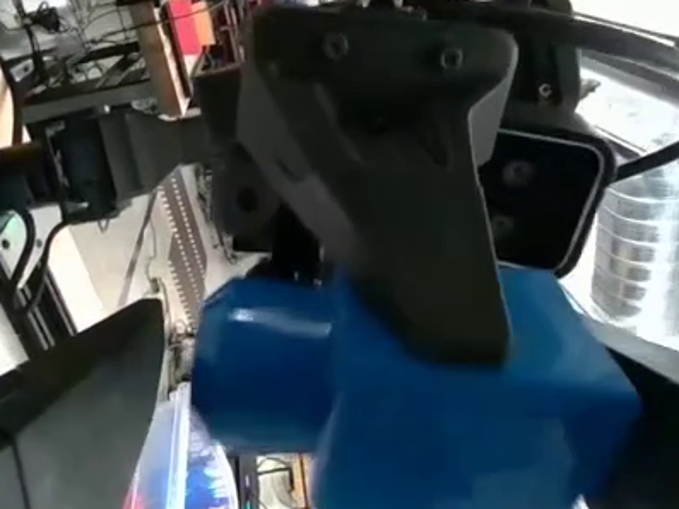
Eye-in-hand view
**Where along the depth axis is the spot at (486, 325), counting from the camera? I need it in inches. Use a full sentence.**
Measured from the camera, the spot at (486, 325) is 3.3 in away.

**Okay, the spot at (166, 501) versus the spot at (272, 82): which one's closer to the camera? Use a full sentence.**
Of the spot at (272, 82) and the spot at (166, 501), the one nearer the lens is the spot at (272, 82).

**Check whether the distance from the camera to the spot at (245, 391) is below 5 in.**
yep

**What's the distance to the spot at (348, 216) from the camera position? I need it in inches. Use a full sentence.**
The distance from the camera to the spot at (348, 216) is 3.7 in.

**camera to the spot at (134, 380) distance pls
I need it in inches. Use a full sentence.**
As far as I can tell, the spot at (134, 380) is 3.5 in from the camera.

